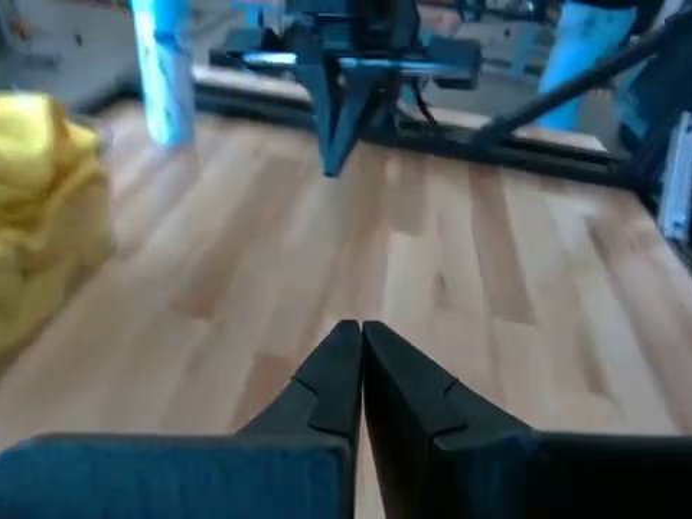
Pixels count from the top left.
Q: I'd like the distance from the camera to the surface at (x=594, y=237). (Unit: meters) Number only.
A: 0.537
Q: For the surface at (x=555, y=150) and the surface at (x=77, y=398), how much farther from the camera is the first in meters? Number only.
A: 0.380
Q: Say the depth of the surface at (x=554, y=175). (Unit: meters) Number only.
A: 0.644
